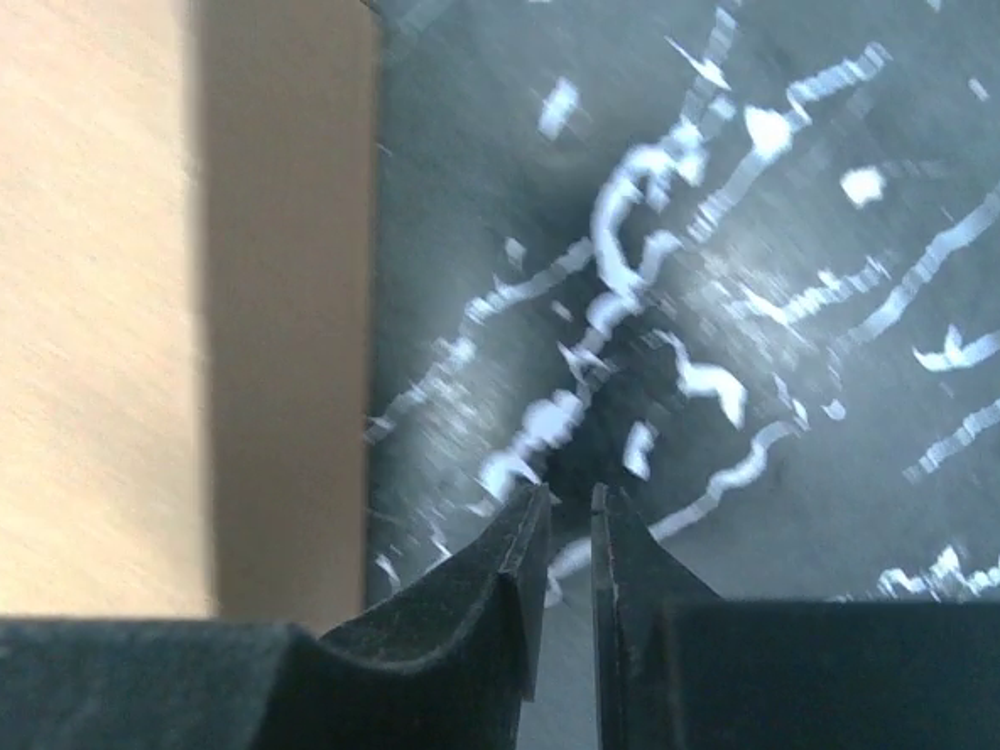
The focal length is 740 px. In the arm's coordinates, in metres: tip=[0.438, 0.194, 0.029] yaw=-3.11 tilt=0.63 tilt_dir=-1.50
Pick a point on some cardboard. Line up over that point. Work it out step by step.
Cardboard: at (132, 139)
Going straight down, the gripper lands at: (568, 484)
Offset right in the image ≈ -0.080 m
Offset up in the image ≈ 0.071 m
Image right, in the arm's axes = (cos(yaw), sin(yaw)) = (cos(-3.11), sin(-3.11)) = (-1.000, -0.032)
Image up, in the arm's axes = (-sin(yaw), cos(yaw)) = (0.032, -1.000)
Move = offset right × image right + offset up × image up = -0.080 × (-1.000, -0.032) + 0.071 × (0.032, -1.000) = (0.082, -0.068) m
New position = tip + move = (0.438, 0.194) + (0.082, -0.068) = (0.520, 0.126) m
Distance to move = √(0.082² + (-0.068)²) = 0.107 m
Lined up before moving (within 0.02 m)? 0.107 ≥ 0.02, so no
